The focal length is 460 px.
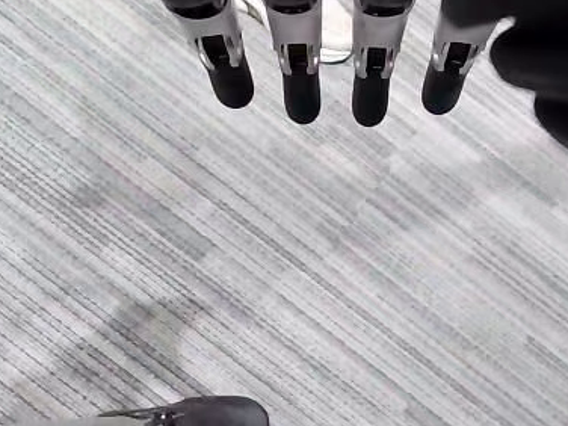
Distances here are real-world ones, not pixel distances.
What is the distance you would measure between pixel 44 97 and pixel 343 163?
418mm

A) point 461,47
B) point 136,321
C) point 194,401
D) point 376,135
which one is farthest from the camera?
point 376,135

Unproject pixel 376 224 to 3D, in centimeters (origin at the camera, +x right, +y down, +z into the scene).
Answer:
(13.8, 1.6, 66.5)

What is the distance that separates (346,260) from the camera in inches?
25.09

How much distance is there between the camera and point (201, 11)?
4.81 inches

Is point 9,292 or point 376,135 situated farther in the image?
point 376,135

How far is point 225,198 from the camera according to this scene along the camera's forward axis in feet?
2.153

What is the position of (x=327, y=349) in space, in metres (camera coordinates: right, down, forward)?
(0.057, 0.176, 0.588)

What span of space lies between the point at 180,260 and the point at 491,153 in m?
0.525

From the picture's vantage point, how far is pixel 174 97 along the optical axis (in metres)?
0.710

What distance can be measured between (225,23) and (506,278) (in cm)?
64.5

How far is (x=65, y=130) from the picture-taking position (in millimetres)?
670

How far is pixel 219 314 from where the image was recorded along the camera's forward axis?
0.594 metres

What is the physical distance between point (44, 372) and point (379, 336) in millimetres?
392

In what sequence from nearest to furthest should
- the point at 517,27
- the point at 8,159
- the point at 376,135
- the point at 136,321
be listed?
the point at 517,27 → the point at 136,321 → the point at 8,159 → the point at 376,135

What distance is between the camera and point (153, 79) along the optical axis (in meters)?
0.718

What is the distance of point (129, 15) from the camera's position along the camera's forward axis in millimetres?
756

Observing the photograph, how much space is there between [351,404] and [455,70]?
50.8cm

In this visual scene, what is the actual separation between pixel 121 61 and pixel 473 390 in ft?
2.238

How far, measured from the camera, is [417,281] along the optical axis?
2.086 feet

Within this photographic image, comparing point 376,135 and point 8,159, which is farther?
point 376,135

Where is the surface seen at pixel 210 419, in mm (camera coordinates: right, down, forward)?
(-76, 221, 507)
